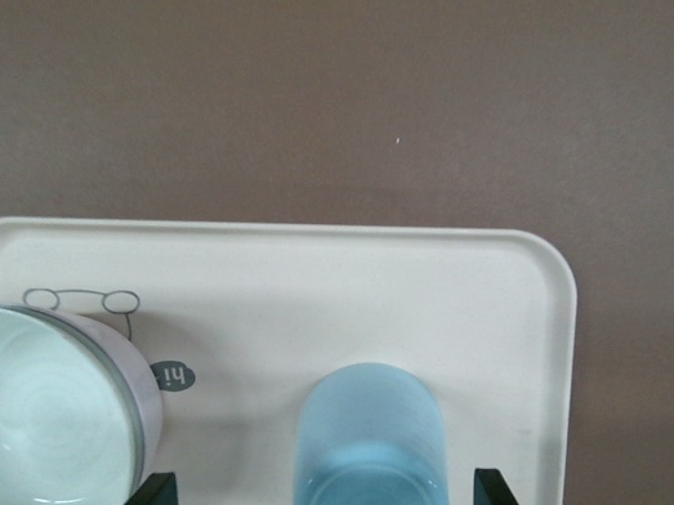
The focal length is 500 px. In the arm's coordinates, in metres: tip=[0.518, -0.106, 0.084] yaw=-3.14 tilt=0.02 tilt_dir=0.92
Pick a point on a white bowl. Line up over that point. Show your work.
White bowl: at (35, 420)
Where the gripper would land: (328, 480)
Error right in the picture ≈ -0.149 m
Error up in the picture ≈ -0.006 m (as if seen from straight overhead; perspective puts the point's pixel above the landing spot)
Picture right, in the arm's axes = (cos(yaw), sin(yaw)) = (cos(-3.14), sin(-3.14)) = (-1.000, -0.002)
Picture up, in the arm's axes = (-sin(yaw), cos(yaw)) = (0.002, -1.000)
Move = error right × picture right + error up × picture up = -0.149 × (-1.000, -0.002) + (-0.006) × (0.002, -1.000) = (0.149, 0.006) m
Goal = tip + move = (0.518, -0.106) + (0.149, 0.006) = (0.667, -0.100) m
Distance to move = √(0.149² + 0.006²) = 0.149 m
Lined up already (within 0.02 m)? 0.149 ≥ 0.02, so no
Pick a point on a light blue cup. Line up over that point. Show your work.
Light blue cup: at (370, 473)
Where the gripper would land: (328, 480)
Error right in the picture ≈ 0.014 m
Error up in the picture ≈ 0.003 m
Picture right, in the arm's axes = (cos(yaw), sin(yaw)) = (cos(-3.14), sin(-3.14)) = (-1.000, -0.002)
Picture up, in the arm's axes = (-sin(yaw), cos(yaw)) = (0.002, -1.000)
Move = error right × picture right + error up × picture up = 0.014 × (-1.000, -0.002) + 0.003 × (0.002, -1.000) = (-0.014, -0.003) m
Goal = tip + move = (0.518, -0.106) + (-0.014, -0.003) = (0.504, -0.109) m
Distance to move = √((-0.014)² + (-0.003)²) = 0.014 m
Lined up already (within 0.02 m)? 0.014 < 0.02, so yes
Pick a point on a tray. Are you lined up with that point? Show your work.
Tray: at (329, 275)
Where the gripper would land: (328, 480)
Error right in the picture ≈ -0.005 m
Error up in the picture ≈ 0.061 m
Picture right, in the arm's axes = (cos(yaw), sin(yaw)) = (cos(-3.14), sin(-3.14)) = (-1.000, -0.002)
Picture up, in the arm's axes = (-sin(yaw), cos(yaw)) = (0.002, -1.000)
Move = error right × picture right + error up × picture up = -0.005 × (-1.000, -0.002) + 0.061 × (0.002, -1.000) = (0.005, -0.061) m
Goal = tip + move = (0.518, -0.106) + (0.005, -0.061) = (0.523, -0.167) m
Distance to move = √(0.005² + (-0.061)²) = 0.061 m
Lined up (within 0.02 m)? 0.061 ≥ 0.02, so no
